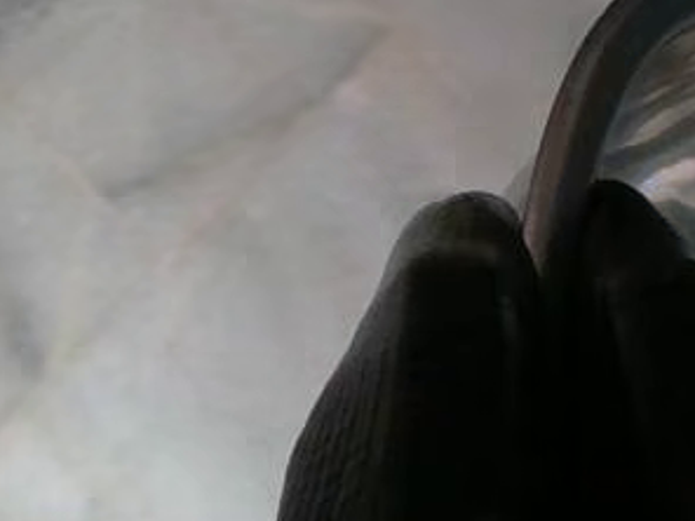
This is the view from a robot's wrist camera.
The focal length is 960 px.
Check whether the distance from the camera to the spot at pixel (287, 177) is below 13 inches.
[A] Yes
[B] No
B

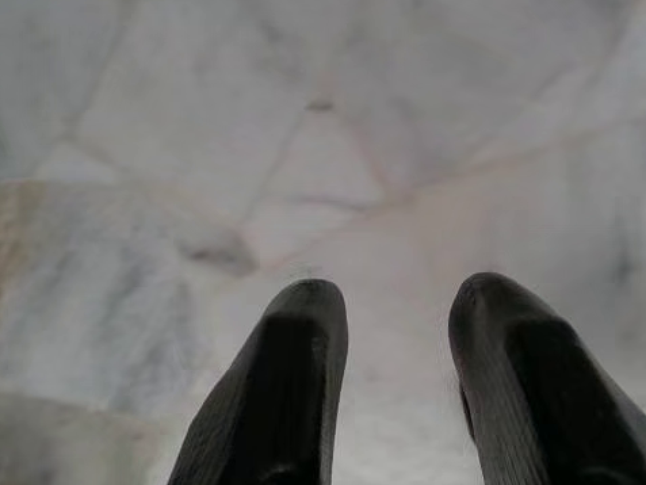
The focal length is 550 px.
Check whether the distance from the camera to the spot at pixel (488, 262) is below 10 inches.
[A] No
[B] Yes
A

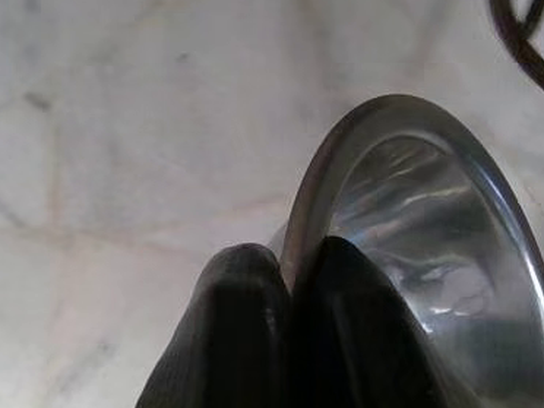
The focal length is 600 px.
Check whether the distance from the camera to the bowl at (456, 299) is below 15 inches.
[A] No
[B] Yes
B

